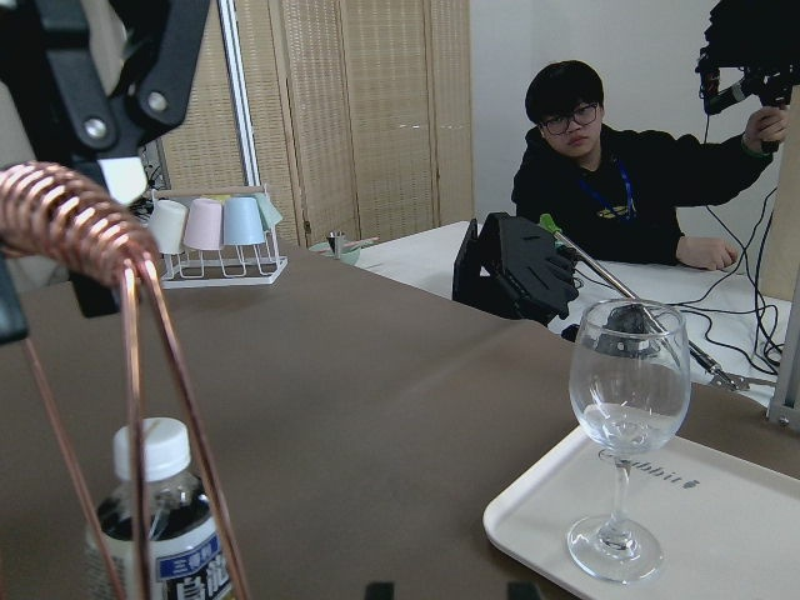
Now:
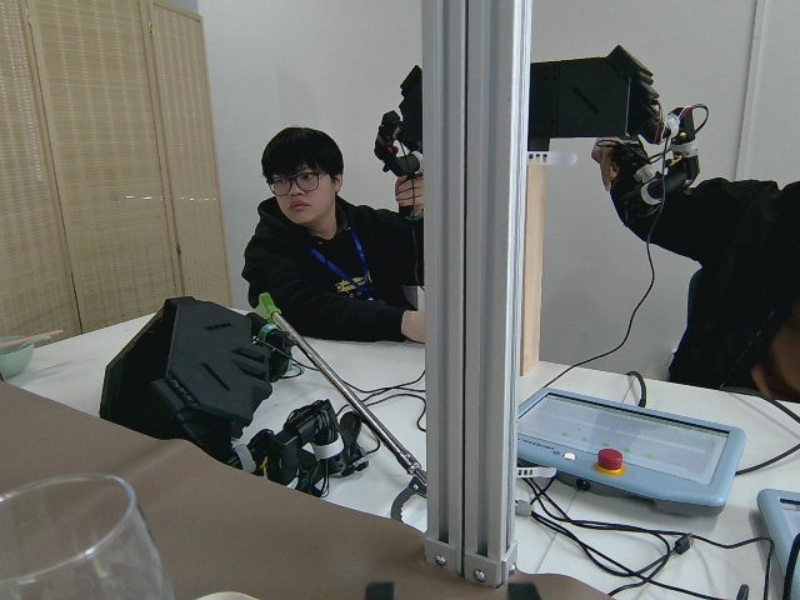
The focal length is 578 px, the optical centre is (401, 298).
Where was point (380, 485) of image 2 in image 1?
hidden
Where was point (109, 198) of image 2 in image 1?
[387, 127]
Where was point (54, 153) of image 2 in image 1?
[349, 88]
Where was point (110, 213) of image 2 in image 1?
[387, 140]
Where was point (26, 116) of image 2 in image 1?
[332, 57]
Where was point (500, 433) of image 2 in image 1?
out of view
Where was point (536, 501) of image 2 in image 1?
out of view
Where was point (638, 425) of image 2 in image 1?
out of view
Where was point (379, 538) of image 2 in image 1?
[719, 401]
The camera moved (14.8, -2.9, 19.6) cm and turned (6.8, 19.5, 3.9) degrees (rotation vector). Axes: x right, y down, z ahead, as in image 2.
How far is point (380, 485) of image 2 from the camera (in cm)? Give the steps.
Same point in image 1: hidden, so can't triangulate
Depth: about 74.4 cm
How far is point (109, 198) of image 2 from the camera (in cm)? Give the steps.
Same point in image 1: (387, 127)
Lens distortion: small
With the camera's turn undone = (387, 127) rotated by (-6.8, -19.5, -3.9) degrees = (174, 199)
Parallax in x = 174 - 109 = 65 px
Pixels from centre = 174 - 401 = -227 px
Depth = (focal length * move right - pixels from centre * move ahead) / parallax = (578 * 14.8 - (-227) * 19.6) / 65 = (8554.4 - (-4449.2)) / 65 = 13003.6 / 65 = 200.1 cm
